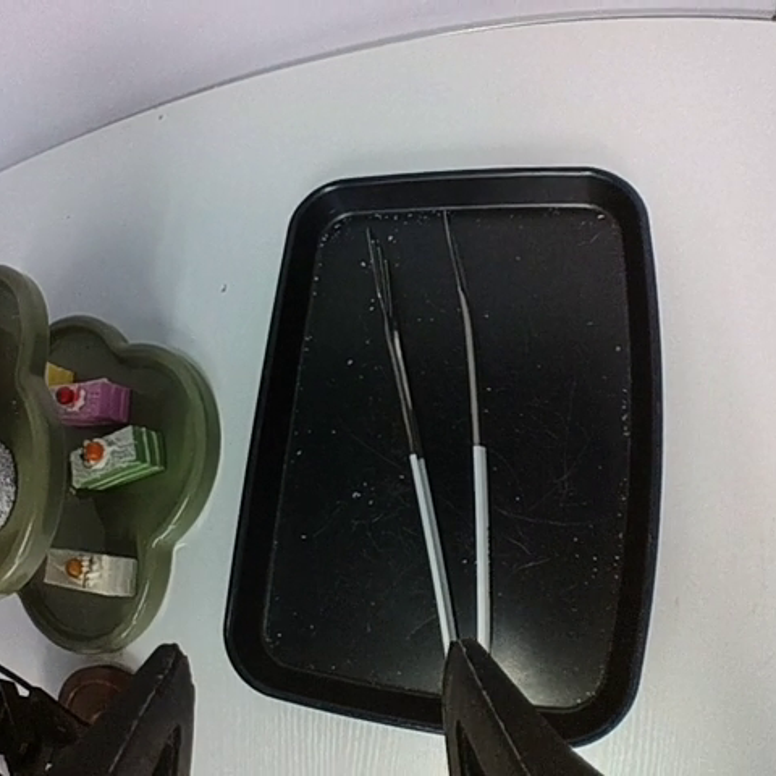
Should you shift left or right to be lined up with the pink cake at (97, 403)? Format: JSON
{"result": "left"}
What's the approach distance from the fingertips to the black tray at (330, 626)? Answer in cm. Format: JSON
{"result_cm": 16.0}
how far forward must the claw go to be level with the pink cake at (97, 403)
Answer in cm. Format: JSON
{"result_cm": 28.1}
